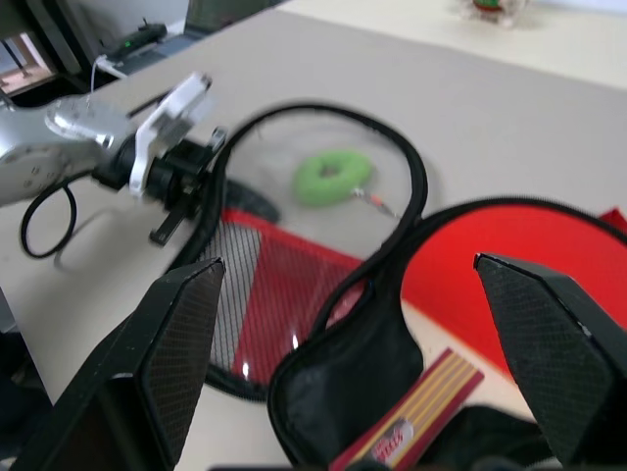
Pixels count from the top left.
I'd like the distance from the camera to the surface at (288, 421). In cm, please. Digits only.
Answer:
22.5
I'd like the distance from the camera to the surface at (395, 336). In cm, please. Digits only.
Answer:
25.5
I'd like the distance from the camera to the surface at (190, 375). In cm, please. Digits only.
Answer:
7.9
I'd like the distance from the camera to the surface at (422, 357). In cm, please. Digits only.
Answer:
24.5
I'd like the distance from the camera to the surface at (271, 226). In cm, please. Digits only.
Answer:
32.6
